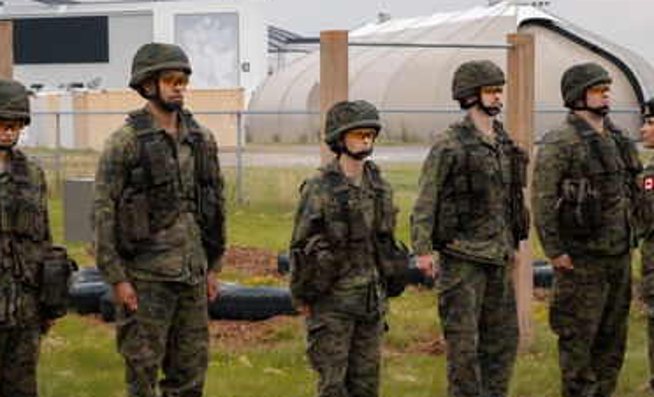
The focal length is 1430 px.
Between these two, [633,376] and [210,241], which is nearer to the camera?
[210,241]

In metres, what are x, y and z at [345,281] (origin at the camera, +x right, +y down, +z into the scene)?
(0.10, 0.44, 7.56)

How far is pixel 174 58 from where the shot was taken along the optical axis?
7.27m

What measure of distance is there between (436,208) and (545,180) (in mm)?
839

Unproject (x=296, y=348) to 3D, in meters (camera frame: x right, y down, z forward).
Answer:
(-0.24, 1.17, 11.17)

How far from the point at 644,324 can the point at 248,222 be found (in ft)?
30.7

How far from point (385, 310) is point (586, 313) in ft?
5.23

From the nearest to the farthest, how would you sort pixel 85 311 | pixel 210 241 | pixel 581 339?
pixel 210 241
pixel 581 339
pixel 85 311

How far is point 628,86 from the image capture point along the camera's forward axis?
5247 centimetres

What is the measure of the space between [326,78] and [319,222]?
2161 mm

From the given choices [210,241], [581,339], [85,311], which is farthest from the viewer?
[85,311]

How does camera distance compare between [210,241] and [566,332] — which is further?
[566,332]

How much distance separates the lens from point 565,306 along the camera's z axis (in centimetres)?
878

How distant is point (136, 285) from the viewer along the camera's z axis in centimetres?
720

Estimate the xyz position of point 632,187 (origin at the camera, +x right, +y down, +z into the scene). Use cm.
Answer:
(187, -7, 885)

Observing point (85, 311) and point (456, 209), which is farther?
point (85, 311)

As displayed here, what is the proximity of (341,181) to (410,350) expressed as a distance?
411 centimetres

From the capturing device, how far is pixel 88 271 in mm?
14018

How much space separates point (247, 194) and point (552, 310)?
51.7 feet

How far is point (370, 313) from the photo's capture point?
300 inches

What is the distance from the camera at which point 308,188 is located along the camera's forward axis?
7.63 m

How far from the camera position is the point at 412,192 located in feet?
85.6

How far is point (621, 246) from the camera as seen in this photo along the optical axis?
28.6 ft
